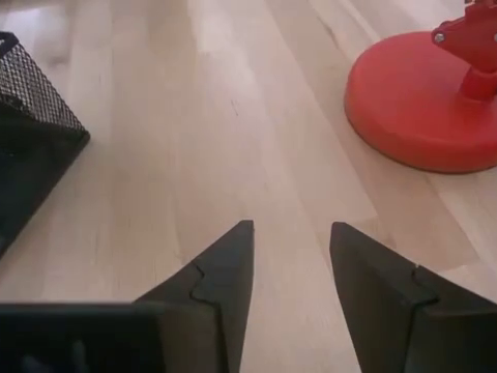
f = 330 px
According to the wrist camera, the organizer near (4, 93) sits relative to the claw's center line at 36 mm up.
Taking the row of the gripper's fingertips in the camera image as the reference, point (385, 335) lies below it.
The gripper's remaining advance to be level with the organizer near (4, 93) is 139 mm.
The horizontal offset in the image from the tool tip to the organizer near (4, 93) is 189 mm to the left.
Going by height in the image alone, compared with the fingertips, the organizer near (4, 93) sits higher.
